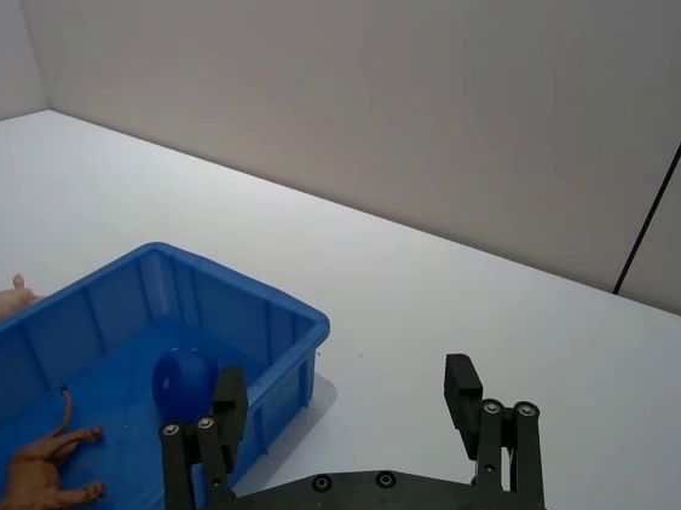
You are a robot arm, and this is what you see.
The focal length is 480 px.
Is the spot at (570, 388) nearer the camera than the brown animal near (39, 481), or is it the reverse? the brown animal near (39, 481)
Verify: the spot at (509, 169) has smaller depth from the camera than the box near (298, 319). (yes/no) no
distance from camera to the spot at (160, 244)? around 387 mm
